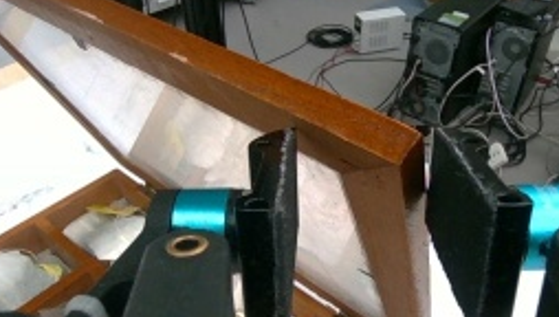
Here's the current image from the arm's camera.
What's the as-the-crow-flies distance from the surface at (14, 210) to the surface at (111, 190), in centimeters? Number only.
11.3
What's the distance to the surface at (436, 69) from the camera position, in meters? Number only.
1.535
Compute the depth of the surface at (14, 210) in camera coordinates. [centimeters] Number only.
41.4
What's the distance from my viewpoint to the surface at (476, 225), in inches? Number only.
3.3
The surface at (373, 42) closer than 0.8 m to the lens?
No.
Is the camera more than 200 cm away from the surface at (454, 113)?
No.
